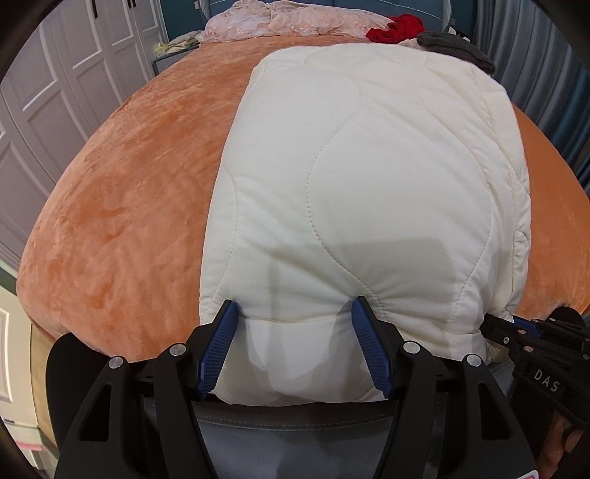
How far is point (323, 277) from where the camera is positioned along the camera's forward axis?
10.3 centimetres

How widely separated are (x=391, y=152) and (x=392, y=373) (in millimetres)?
94

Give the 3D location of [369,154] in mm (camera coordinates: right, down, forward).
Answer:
(34, -43, 98)

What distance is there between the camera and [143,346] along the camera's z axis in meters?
0.147

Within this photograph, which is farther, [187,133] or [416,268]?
[187,133]

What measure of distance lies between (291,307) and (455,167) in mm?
110

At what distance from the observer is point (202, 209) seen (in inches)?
8.38

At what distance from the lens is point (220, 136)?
281 millimetres

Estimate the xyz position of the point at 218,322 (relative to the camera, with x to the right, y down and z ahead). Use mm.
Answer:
(-33, 32, 88)

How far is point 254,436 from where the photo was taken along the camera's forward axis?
13.7cm

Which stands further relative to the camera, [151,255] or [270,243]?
[151,255]

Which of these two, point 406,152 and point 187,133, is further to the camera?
point 187,133

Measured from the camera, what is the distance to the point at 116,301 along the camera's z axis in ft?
0.535

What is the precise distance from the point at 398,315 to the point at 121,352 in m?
0.216

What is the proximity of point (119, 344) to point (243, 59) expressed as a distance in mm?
805

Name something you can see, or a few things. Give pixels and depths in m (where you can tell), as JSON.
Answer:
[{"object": "dark grey garment", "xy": [457, 48]}, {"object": "pink blanket", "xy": [287, 23]}, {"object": "red garment", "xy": [397, 27]}, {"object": "orange plush bed cover", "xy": [128, 206], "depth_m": 0.222}]

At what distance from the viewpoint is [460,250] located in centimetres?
9.1

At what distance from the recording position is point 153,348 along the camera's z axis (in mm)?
148
